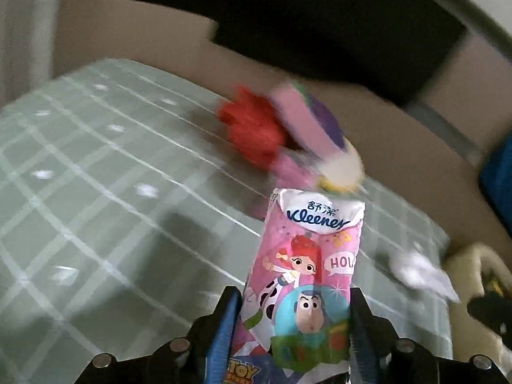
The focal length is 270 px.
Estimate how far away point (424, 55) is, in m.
0.251
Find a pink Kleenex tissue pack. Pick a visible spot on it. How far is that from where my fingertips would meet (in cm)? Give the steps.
Where the fingertips would meet: at (290, 291), depth ≈ 13.1 cm
Pink Kleenex tissue pack: at (289, 354), depth ≈ 9.3 cm
Ahead = object depth - fingertip depth = 9.3 - 13.1 = -3.8 cm
Right of the fingertips ≈ -0.1 cm
Down from the fingertips ≈ 1.5 cm
Total distance = √(ahead² + right² + down²) = √((-3.8)² + (-0.1)² + 1.5²) = 4.1 cm
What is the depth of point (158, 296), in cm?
15.4
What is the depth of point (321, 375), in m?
0.089
